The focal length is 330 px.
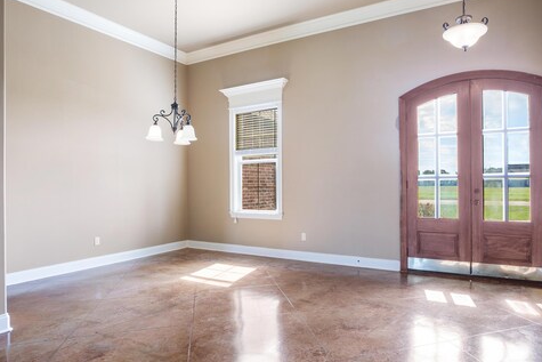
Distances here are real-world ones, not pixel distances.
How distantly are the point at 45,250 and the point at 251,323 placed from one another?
3.21m

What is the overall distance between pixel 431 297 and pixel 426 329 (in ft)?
2.73

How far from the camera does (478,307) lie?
9.78 ft

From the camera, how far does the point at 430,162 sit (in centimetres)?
413

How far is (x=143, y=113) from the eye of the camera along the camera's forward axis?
5.76 metres

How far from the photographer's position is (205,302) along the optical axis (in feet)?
11.5

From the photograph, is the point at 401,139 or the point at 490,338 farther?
the point at 401,139

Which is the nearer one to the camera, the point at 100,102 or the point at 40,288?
the point at 40,288

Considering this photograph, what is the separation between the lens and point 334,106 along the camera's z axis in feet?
15.8

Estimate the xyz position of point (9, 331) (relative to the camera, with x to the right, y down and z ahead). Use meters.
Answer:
(-2.10, 1.22, 2.97)

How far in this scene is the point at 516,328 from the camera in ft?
8.27

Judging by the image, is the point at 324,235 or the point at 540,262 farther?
the point at 324,235

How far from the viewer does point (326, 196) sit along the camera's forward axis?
492 centimetres

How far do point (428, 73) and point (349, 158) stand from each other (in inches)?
59.4

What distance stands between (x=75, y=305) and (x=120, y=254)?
1907mm

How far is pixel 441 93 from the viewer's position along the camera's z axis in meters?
4.03

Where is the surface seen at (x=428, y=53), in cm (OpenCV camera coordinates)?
(204, -165, 411)

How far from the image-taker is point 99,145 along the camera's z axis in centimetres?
518

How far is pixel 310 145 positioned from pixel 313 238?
1.41 meters

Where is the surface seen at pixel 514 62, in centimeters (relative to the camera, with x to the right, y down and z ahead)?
(284, -139, 360)

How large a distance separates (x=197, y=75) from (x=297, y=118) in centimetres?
233

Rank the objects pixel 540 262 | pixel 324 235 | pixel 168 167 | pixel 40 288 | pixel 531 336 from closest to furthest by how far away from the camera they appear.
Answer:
pixel 531 336 → pixel 540 262 → pixel 40 288 → pixel 324 235 → pixel 168 167

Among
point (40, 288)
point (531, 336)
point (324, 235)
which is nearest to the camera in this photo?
point (531, 336)
